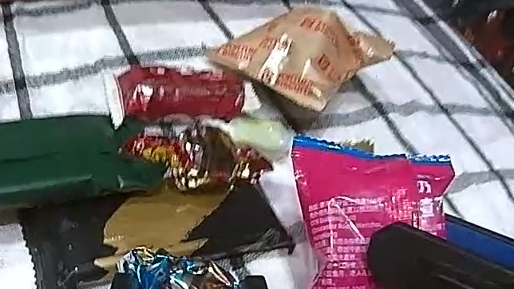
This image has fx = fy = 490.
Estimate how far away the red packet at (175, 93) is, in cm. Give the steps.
Actual size ≈ 5.2 cm
Edge pixels: (119, 92), (244, 96)
Size in the image = √((244 − 119)² + (96 − 92)²) = 125 px
Distance from the camera = focal length × actual size ÷ size in the image = 490 × 5.2 ÷ 125 = 20.4 cm
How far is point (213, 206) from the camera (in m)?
0.170
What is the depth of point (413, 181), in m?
0.149
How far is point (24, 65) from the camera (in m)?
0.209
